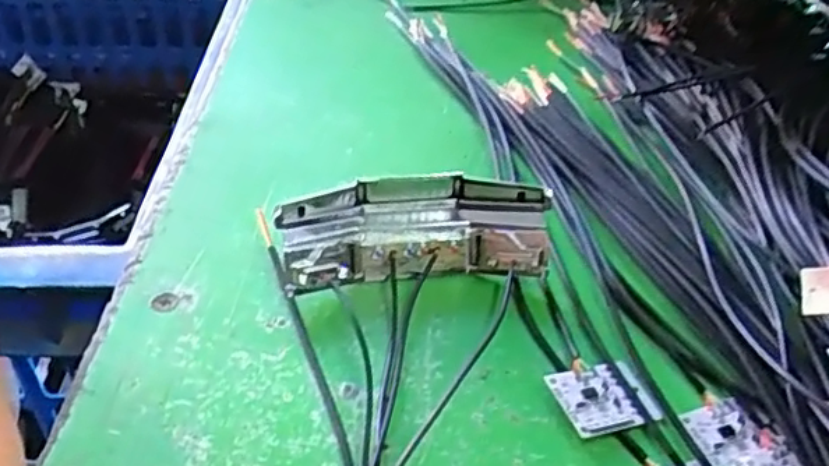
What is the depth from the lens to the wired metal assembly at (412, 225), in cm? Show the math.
Edge pixels: (273, 225), (550, 203)
Actual size across the line of sight ≈ 10.4 cm
Size in the image = √((550 − 273)² + (225 − 203)²) = 278 px
Focal length ≈ 820 px
Depth = focal length × actual size ÷ size in the image = 820 × 10.4 ÷ 278 = 30.7 cm
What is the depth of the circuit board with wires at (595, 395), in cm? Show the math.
Edge pixels: (543, 377), (661, 418)
Actual size across the line of sight ≈ 4.1 cm
Size in the image = √((661 − 543)² + (418 − 377)²) = 125 px
Depth = focal length × actual size ÷ size in the image = 820 × 4.1 ÷ 125 = 26.9 cm
